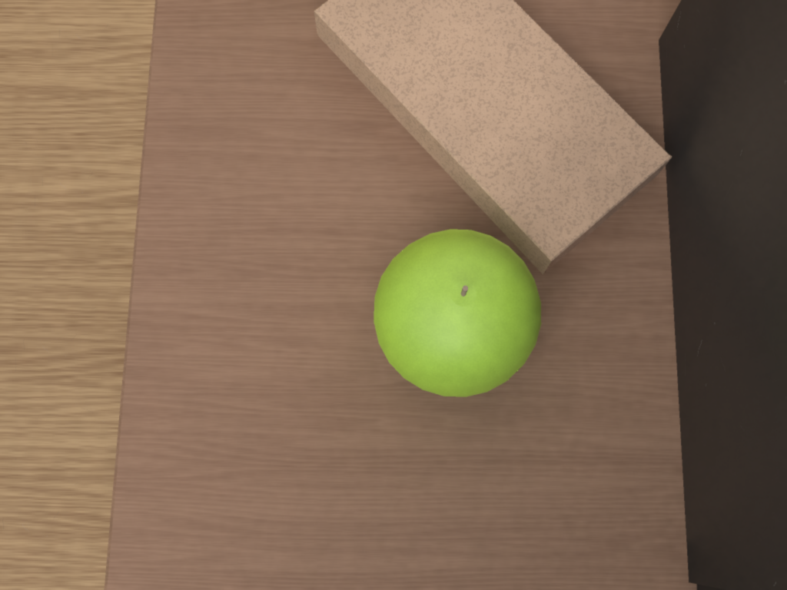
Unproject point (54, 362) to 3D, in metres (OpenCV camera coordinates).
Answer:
(-0.414, 0.083, 1.095)

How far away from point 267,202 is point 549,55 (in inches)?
7.00

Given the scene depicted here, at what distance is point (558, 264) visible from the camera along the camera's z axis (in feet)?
1.631

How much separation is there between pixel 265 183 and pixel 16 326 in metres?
0.723

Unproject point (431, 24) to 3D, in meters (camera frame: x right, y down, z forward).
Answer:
(0.021, -0.151, 0.502)

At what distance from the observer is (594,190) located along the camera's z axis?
47.9 centimetres

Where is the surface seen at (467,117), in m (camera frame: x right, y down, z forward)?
(0.040, -0.097, 0.488)

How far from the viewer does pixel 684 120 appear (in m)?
0.481

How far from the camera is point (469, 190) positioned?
0.498 meters

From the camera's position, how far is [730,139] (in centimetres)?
41.4

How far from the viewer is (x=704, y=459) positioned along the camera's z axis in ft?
1.437

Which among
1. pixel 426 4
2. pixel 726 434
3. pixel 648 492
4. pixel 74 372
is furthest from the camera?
pixel 74 372

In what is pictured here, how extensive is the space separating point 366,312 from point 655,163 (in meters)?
0.176

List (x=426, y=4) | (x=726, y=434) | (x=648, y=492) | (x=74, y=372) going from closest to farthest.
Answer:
(x=726, y=434)
(x=648, y=492)
(x=426, y=4)
(x=74, y=372)

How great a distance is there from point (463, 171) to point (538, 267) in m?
0.067

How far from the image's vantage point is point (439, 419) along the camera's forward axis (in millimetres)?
475

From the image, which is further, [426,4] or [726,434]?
[426,4]

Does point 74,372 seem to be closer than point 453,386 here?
No

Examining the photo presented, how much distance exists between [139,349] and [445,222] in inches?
7.14

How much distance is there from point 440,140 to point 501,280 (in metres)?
0.105

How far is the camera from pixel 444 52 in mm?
498

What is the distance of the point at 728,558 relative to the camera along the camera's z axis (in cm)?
40.4

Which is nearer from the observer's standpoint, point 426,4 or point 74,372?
point 426,4
